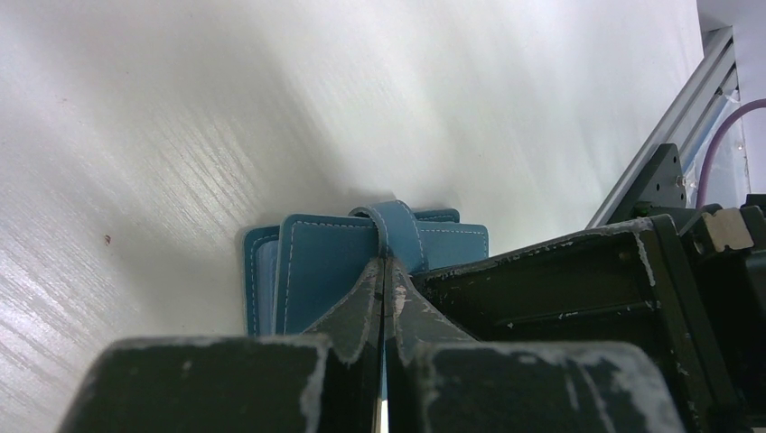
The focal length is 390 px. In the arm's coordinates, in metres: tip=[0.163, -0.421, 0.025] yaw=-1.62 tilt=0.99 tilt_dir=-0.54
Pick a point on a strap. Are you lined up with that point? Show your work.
Strap: at (400, 243)
Going straight down, the gripper lands at: (358, 260)
Offset right in the picture: about 0.002 m
Offset up in the picture: about 0.010 m
Picture right, in the arm's axes = (cos(yaw), sin(yaw)) = (cos(-1.62), sin(-1.62)) = (-0.049, -0.999)
Picture up, in the arm's axes = (-sin(yaw), cos(yaw)) = (0.999, -0.049)
Move = offset right * picture right + offset up * picture up = 0.002 * (-0.049, -0.999) + 0.010 * (0.999, -0.049) = (0.010, -0.002) m
New position = tip + move = (0.163, -0.421) + (0.010, -0.002) = (0.173, -0.423) m
Length of the move = sqrt(0.010^2 + (-0.002)^2) = 0.010 m
Lined up (within 0.02 m)? 0.010 < 0.02, so yes
